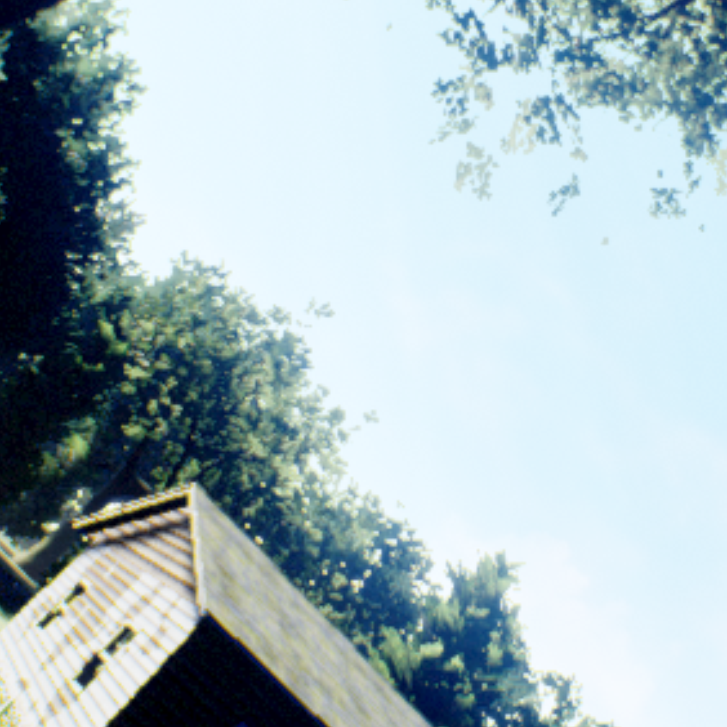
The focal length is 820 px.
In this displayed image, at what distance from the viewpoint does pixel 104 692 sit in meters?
17.4

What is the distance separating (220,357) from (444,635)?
27.3m

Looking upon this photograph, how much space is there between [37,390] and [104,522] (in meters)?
61.7

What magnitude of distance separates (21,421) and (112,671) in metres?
68.7

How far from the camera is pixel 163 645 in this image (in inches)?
681

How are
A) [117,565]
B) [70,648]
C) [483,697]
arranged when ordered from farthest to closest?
1. [483,697]
2. [117,565]
3. [70,648]

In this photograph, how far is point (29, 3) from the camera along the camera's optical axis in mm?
5482

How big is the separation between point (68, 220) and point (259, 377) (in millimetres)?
25619

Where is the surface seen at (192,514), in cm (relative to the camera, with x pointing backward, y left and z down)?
(-2243, 417, 374)

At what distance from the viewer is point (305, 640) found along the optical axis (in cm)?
2004

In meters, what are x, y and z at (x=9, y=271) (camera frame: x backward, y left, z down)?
(-60.49, 23.59, -6.63)

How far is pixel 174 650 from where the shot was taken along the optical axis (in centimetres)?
1684

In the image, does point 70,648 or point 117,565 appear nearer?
point 70,648

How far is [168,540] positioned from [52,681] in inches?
153

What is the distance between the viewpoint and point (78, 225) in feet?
241

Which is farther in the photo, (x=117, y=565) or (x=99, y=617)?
(x=117, y=565)

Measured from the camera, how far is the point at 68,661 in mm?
19962

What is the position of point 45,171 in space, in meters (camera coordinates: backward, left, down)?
(-62.74, 22.32, -14.19)

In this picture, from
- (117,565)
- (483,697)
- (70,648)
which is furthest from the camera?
(483,697)

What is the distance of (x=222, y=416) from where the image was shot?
5462 cm

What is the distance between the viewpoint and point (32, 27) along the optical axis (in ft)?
232

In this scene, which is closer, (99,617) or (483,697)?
(99,617)

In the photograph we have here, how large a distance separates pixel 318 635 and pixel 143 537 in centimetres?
555
